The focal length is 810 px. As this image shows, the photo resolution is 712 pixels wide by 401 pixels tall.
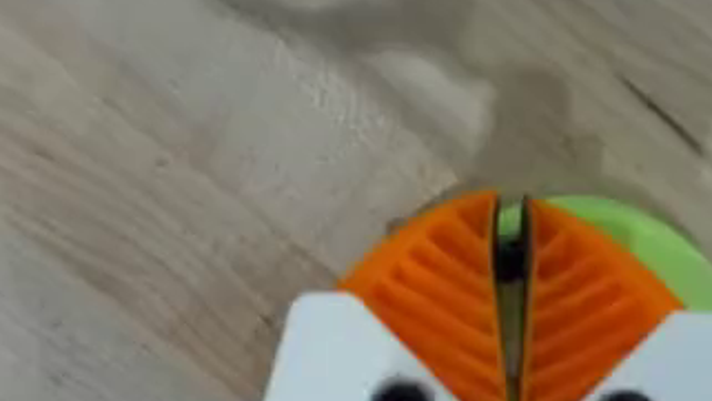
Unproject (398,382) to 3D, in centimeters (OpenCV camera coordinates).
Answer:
(0.8, 3.4, 15.0)

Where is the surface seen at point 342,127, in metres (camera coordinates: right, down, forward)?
(-0.003, -0.020, 0.220)

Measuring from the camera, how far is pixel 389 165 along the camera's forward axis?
22.1 centimetres

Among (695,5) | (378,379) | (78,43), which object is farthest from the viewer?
(78,43)

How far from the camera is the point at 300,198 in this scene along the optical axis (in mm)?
225

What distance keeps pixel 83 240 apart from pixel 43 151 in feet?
0.08

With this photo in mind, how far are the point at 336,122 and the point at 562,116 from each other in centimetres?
6.1

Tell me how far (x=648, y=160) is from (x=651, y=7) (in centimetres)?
4.1

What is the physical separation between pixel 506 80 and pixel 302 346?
96mm

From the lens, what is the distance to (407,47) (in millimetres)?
215

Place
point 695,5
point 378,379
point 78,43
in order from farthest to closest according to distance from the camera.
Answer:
point 78,43 → point 695,5 → point 378,379

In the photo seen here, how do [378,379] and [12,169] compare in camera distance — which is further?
[12,169]

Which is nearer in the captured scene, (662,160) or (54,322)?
(662,160)

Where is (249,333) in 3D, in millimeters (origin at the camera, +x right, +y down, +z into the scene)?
(-29, 37, 233)

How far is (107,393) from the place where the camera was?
0.791ft

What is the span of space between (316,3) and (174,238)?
0.07m

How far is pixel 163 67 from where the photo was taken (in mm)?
224

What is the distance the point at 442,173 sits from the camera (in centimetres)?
21.9

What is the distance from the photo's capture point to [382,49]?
0.22 meters

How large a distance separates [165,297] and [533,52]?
12.0 cm

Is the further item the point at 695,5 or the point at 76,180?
the point at 76,180

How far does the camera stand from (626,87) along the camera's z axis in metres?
0.21

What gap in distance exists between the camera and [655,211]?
0.21 meters
